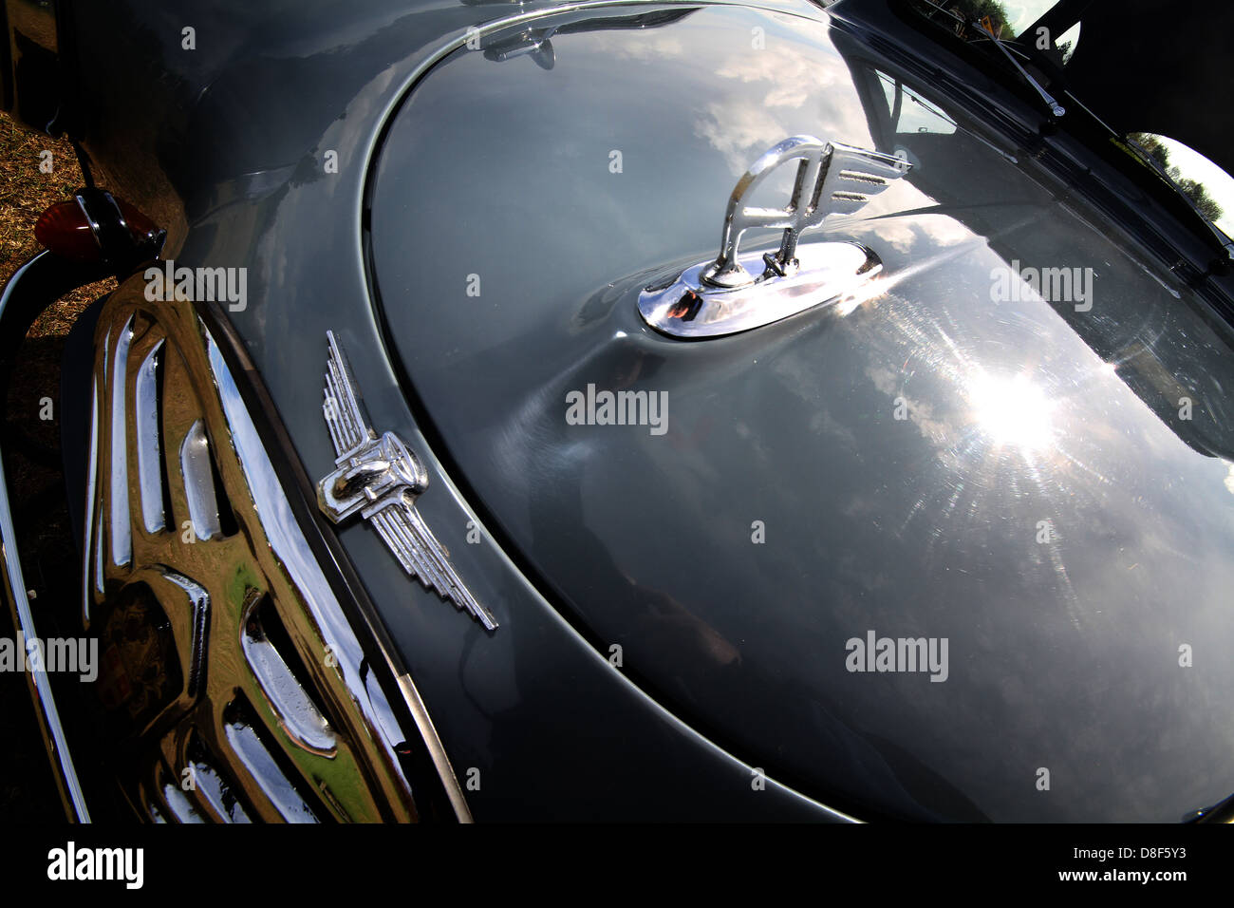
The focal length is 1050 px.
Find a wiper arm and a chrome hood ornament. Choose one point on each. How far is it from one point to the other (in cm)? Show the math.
Wiper arm: pixel (1022, 70), depth ~ 120.5 cm
Chrome hood ornament: pixel (383, 489), depth ~ 74.1 cm
Difference in the image plane ~ 77.9 cm
Depth difference = 120.5 - 74.1 = 46.4 cm
Total distance = sqrt(difference in the image plane**2 + depth difference**2) = sqrt(77.9**2 + 46.4**2) = 90.7 cm
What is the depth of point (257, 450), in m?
0.77
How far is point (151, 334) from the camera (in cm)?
88.1
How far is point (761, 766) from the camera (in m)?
0.69
